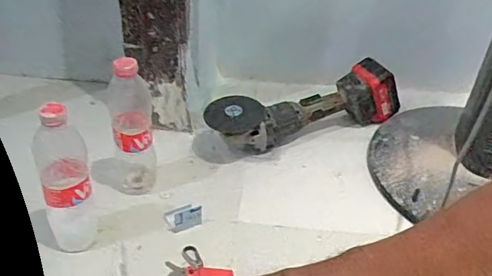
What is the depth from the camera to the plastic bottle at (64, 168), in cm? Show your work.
Opposite edges: (47, 102), (81, 251)
Real span parallel to the image plane ≈ 20.0 cm
Apparent span = √((81 - 47)² + (251 - 102)²) = 153 px
Focal length ≈ 500 px
Distance = focal length × real span / apparent span = 500 × 20.0 / 153 = 65.4 cm
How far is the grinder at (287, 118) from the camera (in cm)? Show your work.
Opposite edges: (209, 126), (394, 76)
Real span parallel to the image plane ≈ 35.1 cm
Apparent span = √((394 - 209)² + (126 - 76)²) = 192 px
Distance = focal length × real span / apparent span = 500 × 35.1 / 192 = 91.4 cm
